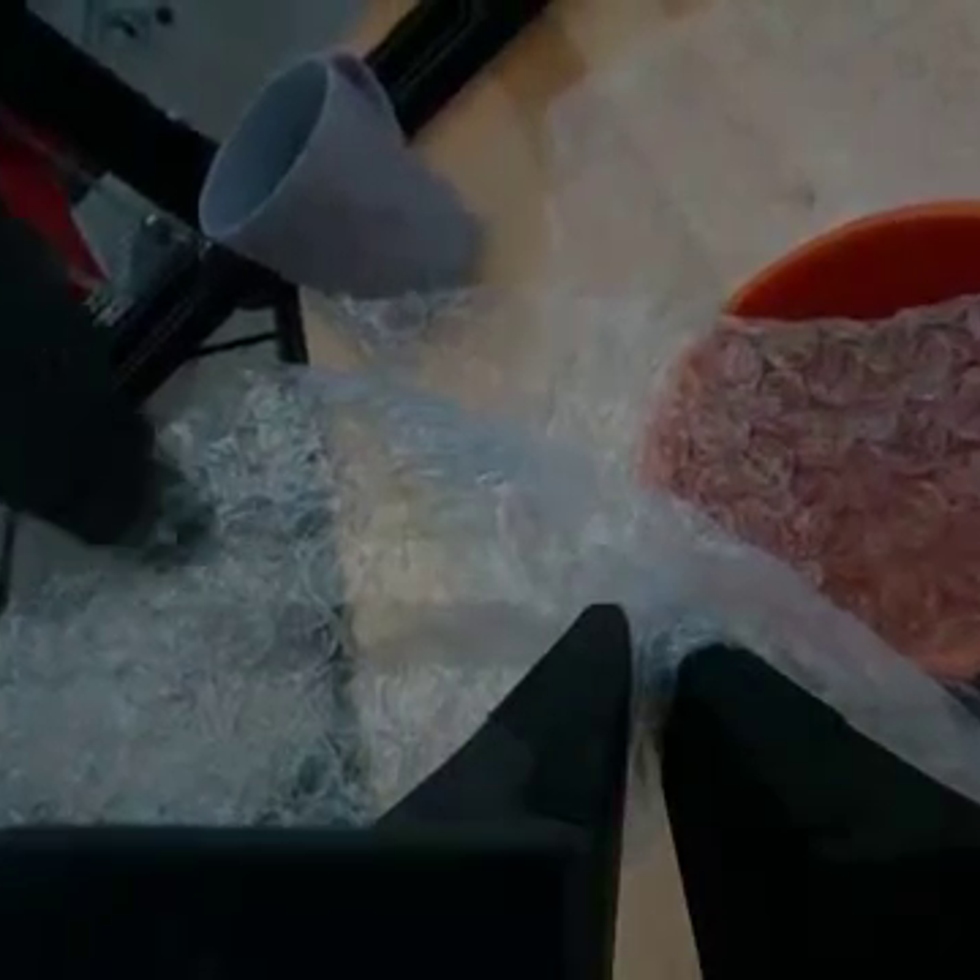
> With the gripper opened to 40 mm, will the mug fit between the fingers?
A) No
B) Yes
A
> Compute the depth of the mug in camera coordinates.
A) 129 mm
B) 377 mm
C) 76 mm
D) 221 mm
B
